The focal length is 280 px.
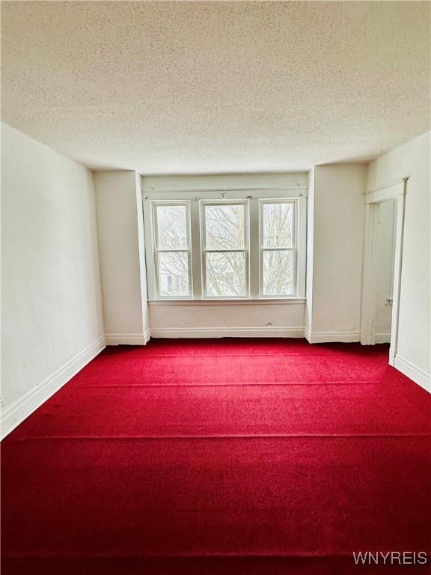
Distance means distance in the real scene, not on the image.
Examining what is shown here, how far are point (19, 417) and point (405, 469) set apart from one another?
2.94 metres

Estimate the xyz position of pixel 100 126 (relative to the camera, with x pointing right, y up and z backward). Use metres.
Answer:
(-0.98, 1.38, -2.42)

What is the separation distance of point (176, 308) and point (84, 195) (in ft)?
6.65

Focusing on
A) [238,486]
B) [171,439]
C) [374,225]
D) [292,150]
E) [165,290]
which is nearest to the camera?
[238,486]

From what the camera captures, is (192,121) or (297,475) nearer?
(297,475)

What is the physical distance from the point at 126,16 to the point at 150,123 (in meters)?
1.10

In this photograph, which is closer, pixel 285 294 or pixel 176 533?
pixel 176 533

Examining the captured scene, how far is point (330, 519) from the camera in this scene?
1.51m

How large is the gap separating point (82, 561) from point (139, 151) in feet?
10.9

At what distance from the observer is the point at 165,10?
1252 mm

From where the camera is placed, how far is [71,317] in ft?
10.8

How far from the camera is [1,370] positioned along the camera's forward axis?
7.23ft

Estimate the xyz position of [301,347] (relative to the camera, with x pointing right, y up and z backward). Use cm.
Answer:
(121, -85, -398)

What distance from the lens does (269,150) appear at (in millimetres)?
3113

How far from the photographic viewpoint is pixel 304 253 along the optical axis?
426 cm

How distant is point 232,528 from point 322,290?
3192mm

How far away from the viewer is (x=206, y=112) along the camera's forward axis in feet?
7.22

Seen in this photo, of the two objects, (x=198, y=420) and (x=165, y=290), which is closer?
(x=198, y=420)

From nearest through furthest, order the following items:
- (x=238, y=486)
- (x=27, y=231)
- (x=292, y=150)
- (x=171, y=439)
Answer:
(x=238, y=486), (x=171, y=439), (x=27, y=231), (x=292, y=150)

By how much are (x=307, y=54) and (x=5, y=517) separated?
3.03m

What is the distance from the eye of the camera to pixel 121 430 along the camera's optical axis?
2.27 m

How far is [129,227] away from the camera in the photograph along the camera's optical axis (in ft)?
13.2

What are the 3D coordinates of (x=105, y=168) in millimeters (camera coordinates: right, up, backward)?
(-1452, 1581, -3742)
